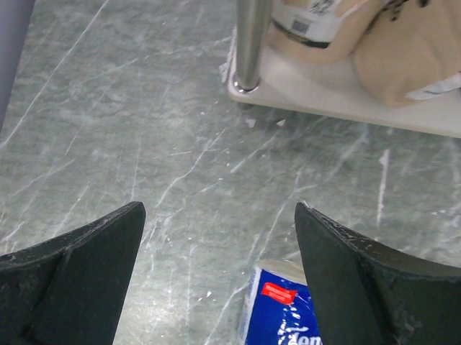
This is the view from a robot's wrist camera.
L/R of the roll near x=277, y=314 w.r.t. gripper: right
